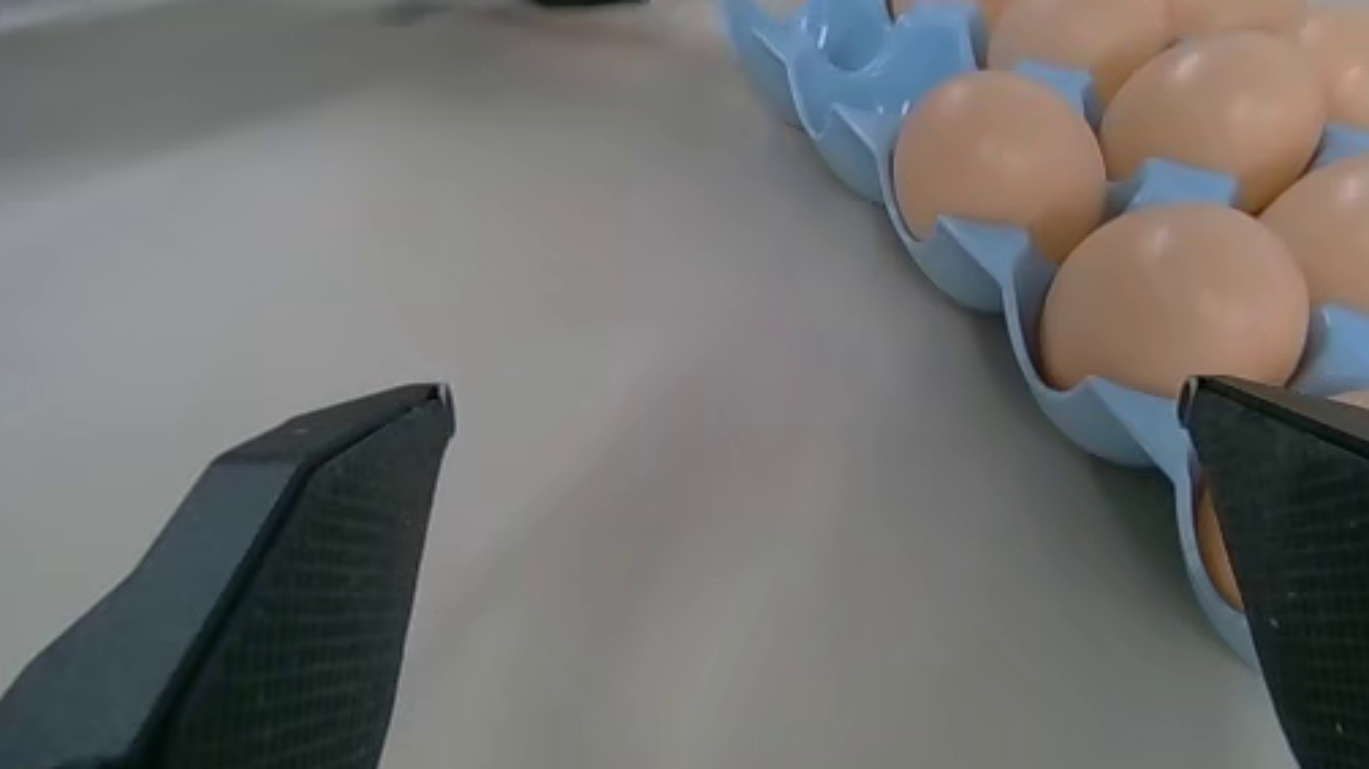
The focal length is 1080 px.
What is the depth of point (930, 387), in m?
0.211
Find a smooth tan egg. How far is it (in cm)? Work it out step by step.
Position in the image: (992, 148)
Endpoints: (898, 144), (1105, 178)
Size in the image = sqrt((1105 - 898)^2 + (178 - 144)^2) = 210 px
True size ≈ 4.1 cm
Distance from the camera = focal length * true size / size in the image = 1080 * 4.1 / 210 = 21.1 cm
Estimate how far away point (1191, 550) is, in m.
0.156
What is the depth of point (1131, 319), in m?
0.174
